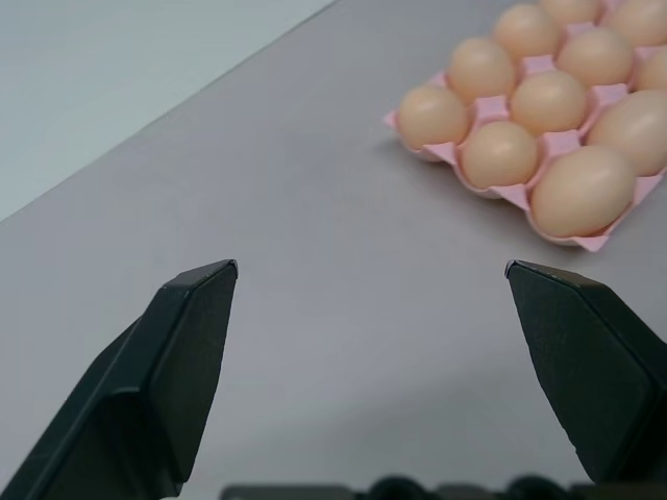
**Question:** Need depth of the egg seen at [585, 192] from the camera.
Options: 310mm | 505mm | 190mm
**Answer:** 190mm

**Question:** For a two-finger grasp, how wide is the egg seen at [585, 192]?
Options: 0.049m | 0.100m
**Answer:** 0.049m

